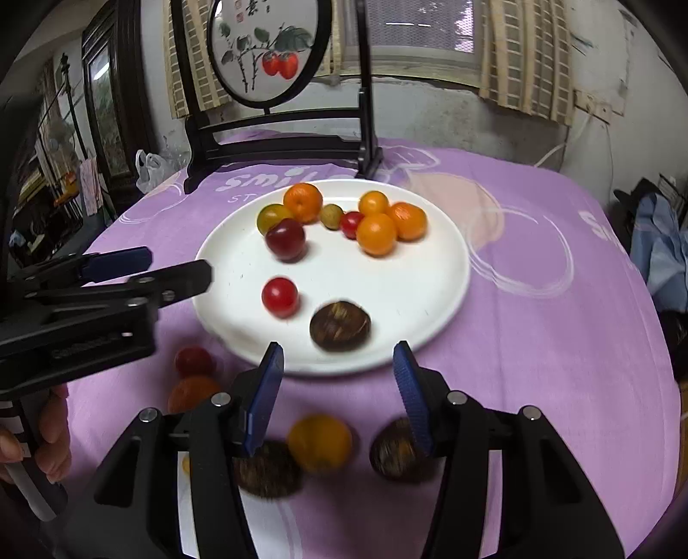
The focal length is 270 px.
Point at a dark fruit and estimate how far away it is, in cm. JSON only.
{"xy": [285, 239], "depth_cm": 23.5}
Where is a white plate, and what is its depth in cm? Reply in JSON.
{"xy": [412, 292], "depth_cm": 22.2}
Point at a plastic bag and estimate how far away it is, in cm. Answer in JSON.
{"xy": [154, 169], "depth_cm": 87.0}
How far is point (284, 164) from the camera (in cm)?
44.0
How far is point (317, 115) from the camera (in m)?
0.35
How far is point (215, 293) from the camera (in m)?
0.22
